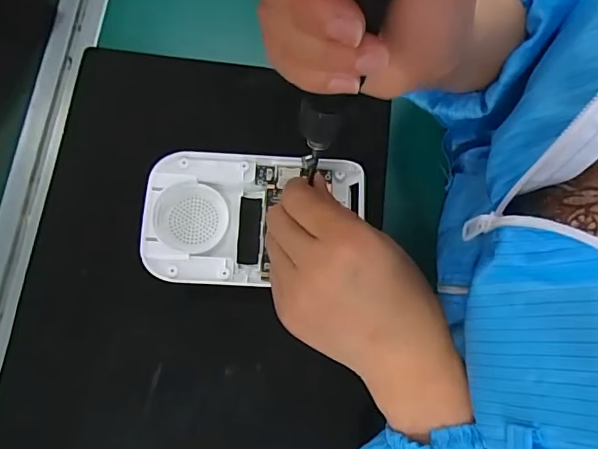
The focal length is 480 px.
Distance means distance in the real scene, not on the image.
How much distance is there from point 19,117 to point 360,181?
1.072 ft

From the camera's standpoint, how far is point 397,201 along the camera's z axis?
396 millimetres

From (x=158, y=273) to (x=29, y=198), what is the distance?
0.452 ft

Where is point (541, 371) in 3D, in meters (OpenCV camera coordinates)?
(0.099, 0.060, 0.197)

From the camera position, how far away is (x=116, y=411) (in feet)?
1.061

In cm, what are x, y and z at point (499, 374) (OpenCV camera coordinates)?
(8.8, 6.6, 21.3)

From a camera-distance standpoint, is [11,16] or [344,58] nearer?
[344,58]

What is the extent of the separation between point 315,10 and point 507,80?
15.2 cm

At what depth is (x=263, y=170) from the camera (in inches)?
14.09

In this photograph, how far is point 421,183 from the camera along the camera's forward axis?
1.274 feet

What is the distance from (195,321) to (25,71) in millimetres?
281

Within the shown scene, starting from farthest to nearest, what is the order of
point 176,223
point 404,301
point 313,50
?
point 176,223, point 404,301, point 313,50

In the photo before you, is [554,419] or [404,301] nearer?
[554,419]

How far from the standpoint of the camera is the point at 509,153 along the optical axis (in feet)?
0.800

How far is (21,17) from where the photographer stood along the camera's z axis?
1.349ft

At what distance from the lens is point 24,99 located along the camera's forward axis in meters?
0.444

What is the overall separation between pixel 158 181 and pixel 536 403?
271mm

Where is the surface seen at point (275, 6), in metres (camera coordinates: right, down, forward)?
(-0.008, -0.076, 0.169)

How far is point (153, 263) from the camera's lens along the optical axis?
0.333 meters

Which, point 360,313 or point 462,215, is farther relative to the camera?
point 462,215

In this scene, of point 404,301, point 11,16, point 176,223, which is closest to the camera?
point 404,301

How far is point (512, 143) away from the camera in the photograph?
0.799 ft

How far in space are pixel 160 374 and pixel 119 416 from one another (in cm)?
3.6
